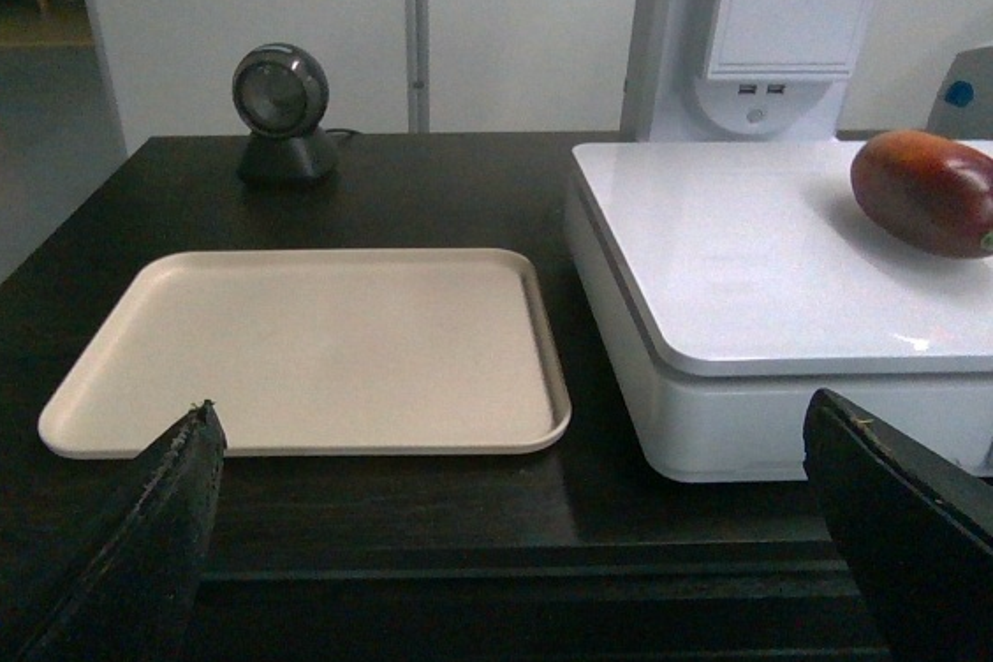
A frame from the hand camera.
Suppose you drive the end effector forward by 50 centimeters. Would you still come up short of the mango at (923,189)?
no

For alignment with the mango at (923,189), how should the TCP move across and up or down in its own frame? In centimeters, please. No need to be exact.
right 25 centimeters / down 8 centimeters

